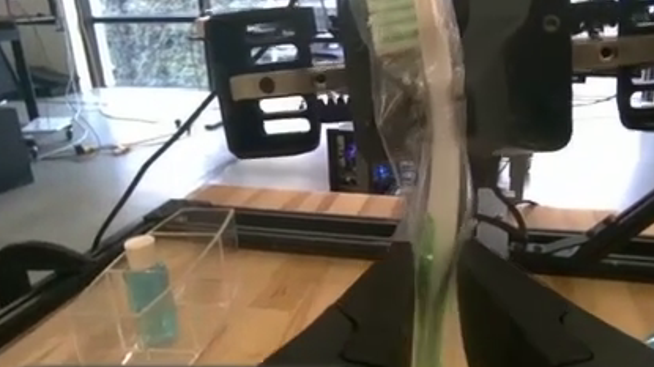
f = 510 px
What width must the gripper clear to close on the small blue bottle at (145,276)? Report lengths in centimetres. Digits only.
3.3

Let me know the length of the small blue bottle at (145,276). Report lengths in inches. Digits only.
3.6

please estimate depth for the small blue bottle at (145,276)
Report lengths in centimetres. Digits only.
39.9

